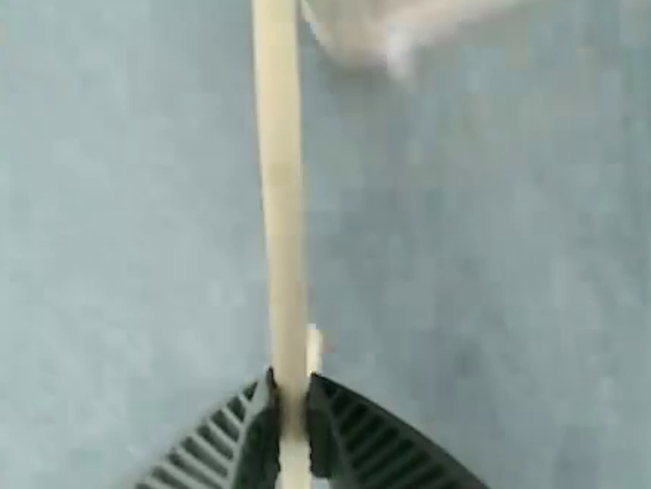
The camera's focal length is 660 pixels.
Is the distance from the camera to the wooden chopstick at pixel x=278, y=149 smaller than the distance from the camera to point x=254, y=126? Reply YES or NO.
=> YES.
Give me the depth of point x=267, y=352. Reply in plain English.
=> Looking through the camera, point x=267, y=352 is about 28.9 centimetres away.
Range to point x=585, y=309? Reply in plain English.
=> From the lens, point x=585, y=309 is about 26.4 centimetres away.
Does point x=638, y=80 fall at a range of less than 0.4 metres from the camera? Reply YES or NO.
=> YES.
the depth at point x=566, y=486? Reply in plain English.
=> The camera is separated from point x=566, y=486 by 26.3 centimetres.
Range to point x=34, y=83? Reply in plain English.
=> Point x=34, y=83 appears at a camera distance of 31.2 centimetres.
